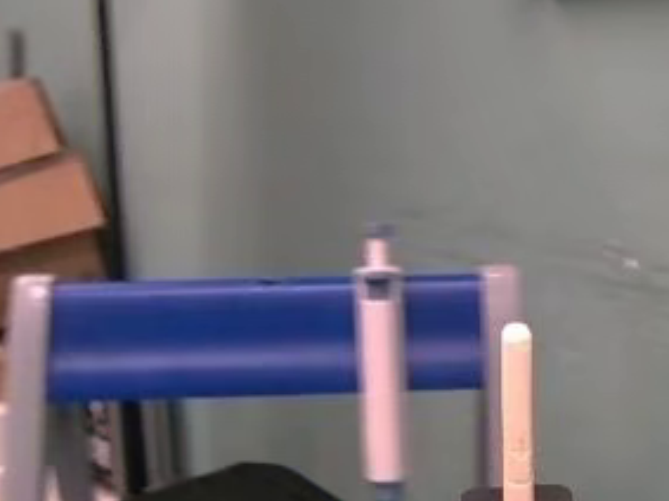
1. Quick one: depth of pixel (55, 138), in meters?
Its depth is about 1.87 metres.
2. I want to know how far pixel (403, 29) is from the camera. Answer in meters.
Approximately 1.12 metres.
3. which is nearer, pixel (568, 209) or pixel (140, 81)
I'd say pixel (568, 209).
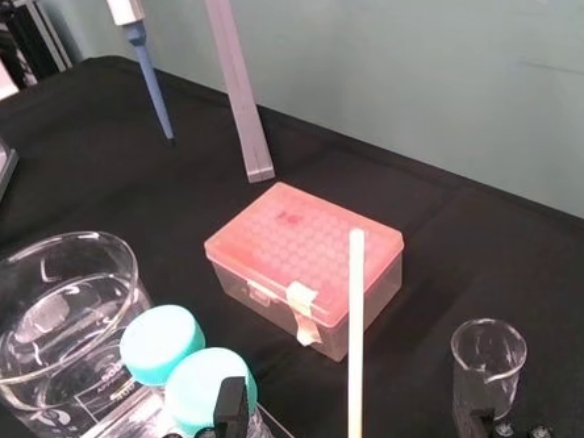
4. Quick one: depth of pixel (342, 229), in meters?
Its depth is about 0.36 metres.
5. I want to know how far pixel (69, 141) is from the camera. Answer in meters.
Approximately 0.63 metres.
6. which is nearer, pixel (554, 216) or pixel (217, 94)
I'd say pixel (554, 216).
